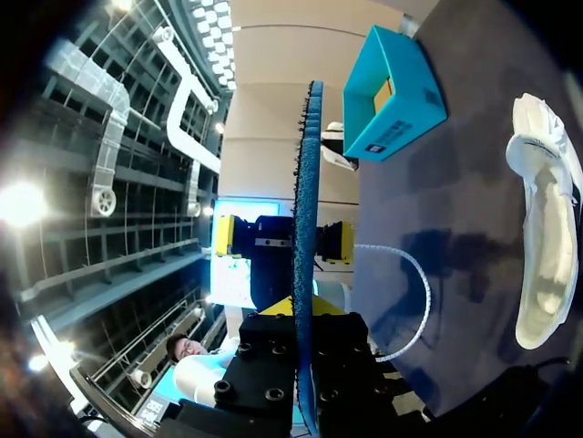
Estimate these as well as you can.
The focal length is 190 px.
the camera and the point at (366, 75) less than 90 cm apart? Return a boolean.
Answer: true
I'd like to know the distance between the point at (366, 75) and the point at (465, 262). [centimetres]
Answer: 64.6 cm
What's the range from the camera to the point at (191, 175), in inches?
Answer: 192.8 in
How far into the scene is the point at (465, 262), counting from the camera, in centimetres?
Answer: 25.6 cm
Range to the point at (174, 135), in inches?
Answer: 130.8 in
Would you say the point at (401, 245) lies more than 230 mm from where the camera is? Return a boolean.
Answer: true
